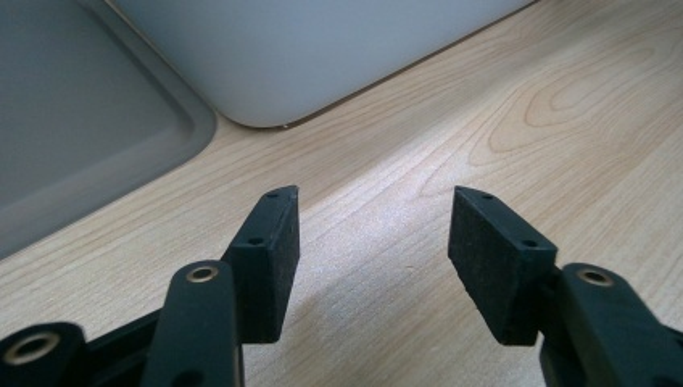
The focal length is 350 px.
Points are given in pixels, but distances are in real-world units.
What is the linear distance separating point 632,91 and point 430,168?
13.6 centimetres

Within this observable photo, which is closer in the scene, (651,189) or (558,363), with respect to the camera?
(558,363)

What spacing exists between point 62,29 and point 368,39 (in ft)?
0.630

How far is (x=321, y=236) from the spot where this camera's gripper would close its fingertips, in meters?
0.028

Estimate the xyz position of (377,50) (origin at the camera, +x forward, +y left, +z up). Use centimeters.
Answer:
(17.1, -1.8, 7.0)

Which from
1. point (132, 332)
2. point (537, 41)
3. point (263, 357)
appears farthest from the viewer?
point (537, 41)

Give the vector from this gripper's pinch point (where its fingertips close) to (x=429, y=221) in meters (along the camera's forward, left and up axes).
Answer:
(0.025, -0.025, -0.004)

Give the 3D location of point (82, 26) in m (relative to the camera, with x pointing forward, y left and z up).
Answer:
(0.215, 0.161, 0.104)

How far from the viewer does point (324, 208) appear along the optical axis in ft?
0.463

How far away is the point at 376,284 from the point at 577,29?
0.235 m

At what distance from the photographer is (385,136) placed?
0.167 meters

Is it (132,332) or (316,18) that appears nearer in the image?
(132,332)

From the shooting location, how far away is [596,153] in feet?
0.533

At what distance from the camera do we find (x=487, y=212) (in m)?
0.083

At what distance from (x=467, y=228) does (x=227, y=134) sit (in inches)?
4.77

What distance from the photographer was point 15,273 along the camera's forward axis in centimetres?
12.1

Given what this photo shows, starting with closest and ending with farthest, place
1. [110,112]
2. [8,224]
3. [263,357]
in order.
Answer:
[263,357] → [8,224] → [110,112]

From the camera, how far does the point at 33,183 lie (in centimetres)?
14.3

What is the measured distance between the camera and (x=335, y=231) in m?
0.135

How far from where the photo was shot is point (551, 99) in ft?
0.615

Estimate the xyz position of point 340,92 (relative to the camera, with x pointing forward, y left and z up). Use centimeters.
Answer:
(17.4, 0.1, 5.0)

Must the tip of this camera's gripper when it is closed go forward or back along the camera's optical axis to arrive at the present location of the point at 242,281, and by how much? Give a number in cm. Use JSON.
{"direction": "back", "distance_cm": 4.3}

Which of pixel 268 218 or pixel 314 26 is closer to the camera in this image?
pixel 268 218

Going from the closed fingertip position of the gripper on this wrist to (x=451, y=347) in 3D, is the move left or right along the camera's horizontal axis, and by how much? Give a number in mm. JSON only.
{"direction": "right", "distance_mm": 25}

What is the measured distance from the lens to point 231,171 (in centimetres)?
15.2

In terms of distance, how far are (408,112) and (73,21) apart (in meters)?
0.217

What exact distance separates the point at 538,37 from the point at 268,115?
190mm
